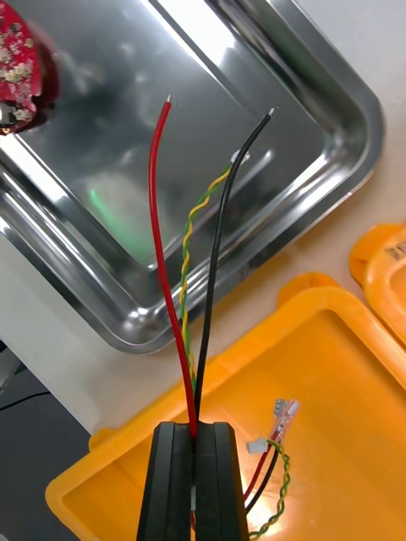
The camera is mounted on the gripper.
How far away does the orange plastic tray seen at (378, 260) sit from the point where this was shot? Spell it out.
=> nineteen centimetres
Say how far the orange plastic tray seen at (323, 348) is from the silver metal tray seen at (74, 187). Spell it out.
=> twenty-five centimetres
